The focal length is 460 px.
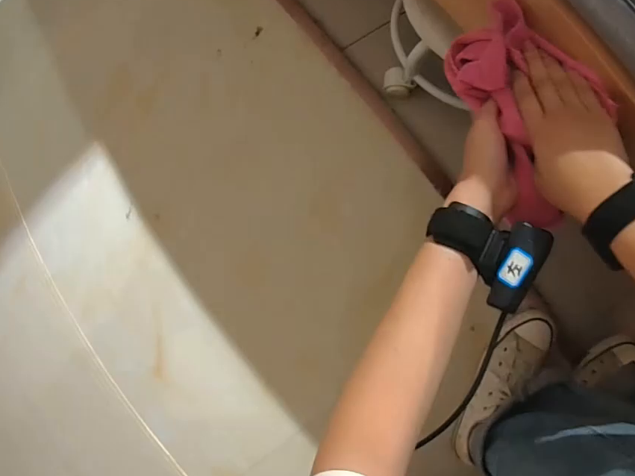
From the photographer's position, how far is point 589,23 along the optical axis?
0.277m

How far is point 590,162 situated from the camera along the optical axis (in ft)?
0.874

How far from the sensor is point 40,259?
700 mm

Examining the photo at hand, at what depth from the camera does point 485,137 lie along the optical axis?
0.344 meters

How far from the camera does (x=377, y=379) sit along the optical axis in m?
0.290

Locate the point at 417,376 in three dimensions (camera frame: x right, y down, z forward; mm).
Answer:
(65, 93, 293)

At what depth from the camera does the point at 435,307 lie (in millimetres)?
310

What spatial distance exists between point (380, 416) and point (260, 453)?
17.56 inches

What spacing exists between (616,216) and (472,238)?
0.113 metres

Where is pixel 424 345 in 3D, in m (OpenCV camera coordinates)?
(0.071, 0.073, 0.301)

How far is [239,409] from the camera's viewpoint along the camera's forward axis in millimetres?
649

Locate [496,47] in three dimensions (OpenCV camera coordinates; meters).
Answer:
(0.133, -0.154, 0.322)

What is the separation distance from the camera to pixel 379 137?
678 mm

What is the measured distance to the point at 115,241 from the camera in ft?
2.270
